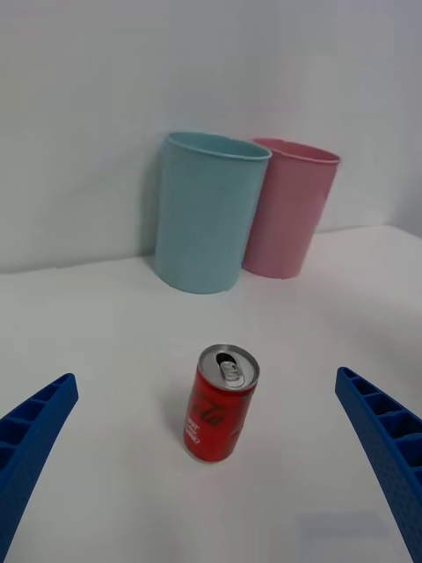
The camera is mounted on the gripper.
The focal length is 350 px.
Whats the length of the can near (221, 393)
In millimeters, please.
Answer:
108 mm.
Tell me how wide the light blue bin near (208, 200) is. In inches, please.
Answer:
5.6 in.
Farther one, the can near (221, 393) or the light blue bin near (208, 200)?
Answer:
The light blue bin.
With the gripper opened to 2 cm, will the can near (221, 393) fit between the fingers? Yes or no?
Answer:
No.
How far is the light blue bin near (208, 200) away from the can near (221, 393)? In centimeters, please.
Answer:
29.3 cm.
